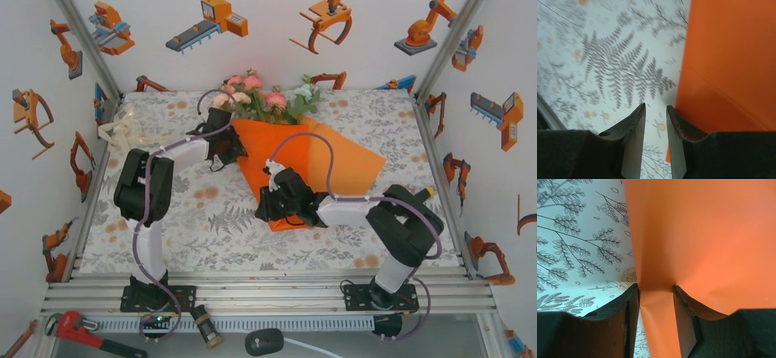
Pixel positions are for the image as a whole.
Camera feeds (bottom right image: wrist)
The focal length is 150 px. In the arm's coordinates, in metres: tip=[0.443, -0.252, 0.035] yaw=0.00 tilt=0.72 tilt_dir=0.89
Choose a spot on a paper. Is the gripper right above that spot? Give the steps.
Paper: at (705, 235)
Going straight down, the gripper lands at: (653, 284)
Error right in the image ≈ 0.058 m
Error up in the image ≈ 0.050 m
Image right, in the arm's axes = (cos(yaw), sin(yaw)) = (cos(0.00), sin(0.00)) = (1.000, 0.000)
Image up, in the arm's axes = (-sin(yaw), cos(yaw)) = (0.000, 1.000)
Move = error right × image right + error up × image up = 0.058 × (1.000, 0.000) + 0.050 × (0.000, 1.000) = (0.058, 0.050) m
New position = tip + move = (0.443, -0.252) + (0.058, 0.050) = (0.501, -0.202) m
Distance to move = √(0.058² + 0.050²) = 0.077 m
Lined up (within 0.02 m)? 0.077 ≥ 0.02, so no
